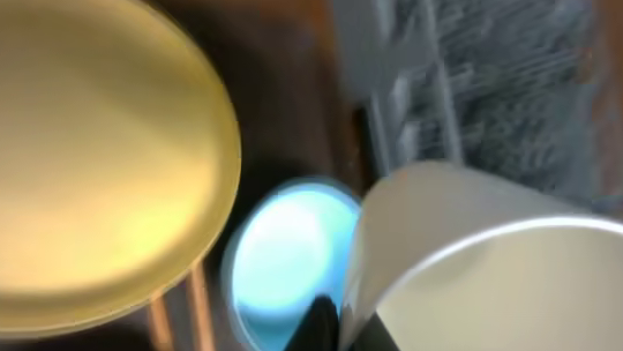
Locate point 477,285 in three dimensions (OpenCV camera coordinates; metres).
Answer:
(0.057, 0.038, 0.125)

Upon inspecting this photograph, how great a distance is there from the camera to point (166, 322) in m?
0.24

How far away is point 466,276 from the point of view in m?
0.13

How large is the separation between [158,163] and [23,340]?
0.11 meters

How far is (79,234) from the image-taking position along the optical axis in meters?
0.21

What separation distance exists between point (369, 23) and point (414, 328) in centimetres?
26.4

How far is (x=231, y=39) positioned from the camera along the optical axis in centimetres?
29.4

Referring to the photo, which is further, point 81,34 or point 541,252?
point 81,34

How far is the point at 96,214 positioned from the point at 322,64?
0.727 feet

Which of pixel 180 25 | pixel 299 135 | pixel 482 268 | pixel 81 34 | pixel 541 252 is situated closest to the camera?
pixel 541 252

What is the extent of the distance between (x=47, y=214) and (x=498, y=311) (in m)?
0.22

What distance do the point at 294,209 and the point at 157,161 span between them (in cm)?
9.7

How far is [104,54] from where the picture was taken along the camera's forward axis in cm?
22.9

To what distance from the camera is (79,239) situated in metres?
0.21

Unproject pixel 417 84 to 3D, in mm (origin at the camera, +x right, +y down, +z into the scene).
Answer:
(84, -72, 295)

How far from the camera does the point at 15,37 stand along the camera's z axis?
0.21 m

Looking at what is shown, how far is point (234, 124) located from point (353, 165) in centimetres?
13.2

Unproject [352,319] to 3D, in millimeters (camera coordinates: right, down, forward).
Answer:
(8, 29, 74)

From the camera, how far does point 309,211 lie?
0.913ft

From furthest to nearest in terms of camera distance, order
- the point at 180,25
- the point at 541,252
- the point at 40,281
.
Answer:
the point at 180,25 > the point at 40,281 > the point at 541,252

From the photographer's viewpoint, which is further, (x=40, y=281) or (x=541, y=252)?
(x=40, y=281)

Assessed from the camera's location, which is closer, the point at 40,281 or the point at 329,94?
the point at 40,281

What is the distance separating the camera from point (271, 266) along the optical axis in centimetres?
28.4
